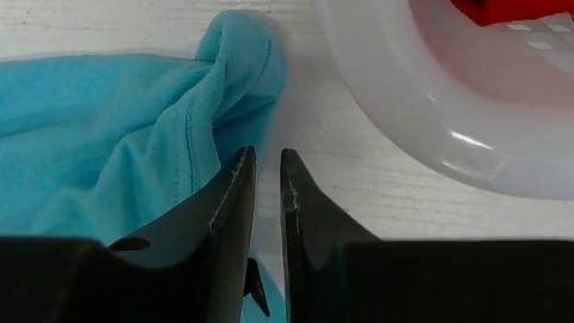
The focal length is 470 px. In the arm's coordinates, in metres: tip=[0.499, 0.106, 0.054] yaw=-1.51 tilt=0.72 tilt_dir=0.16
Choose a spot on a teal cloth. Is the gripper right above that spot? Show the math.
Teal cloth: pixel (87, 146)
Going straight down, the gripper lands at: (277, 135)
Offset right in the picture: about -0.067 m
Offset up in the picture: about -0.001 m
Picture right, in the arm's axes = (cos(yaw), sin(yaw)) = (cos(-1.51), sin(-1.51)) = (0.061, -0.998)
Picture up, in the arm's axes = (-sin(yaw), cos(yaw)) = (0.998, 0.061)
Move = offset right * picture right + offset up * picture up = -0.067 * (0.061, -0.998) + (-0.001) * (0.998, 0.061) = (-0.005, 0.067) m
New position = tip + move = (0.499, 0.106) + (-0.005, 0.067) = (0.494, 0.173) m
Distance to move = sqrt((-0.005)^2 + 0.067^2) = 0.067 m
Lined up (within 0.02 m)? 0.067 >= 0.02, so no
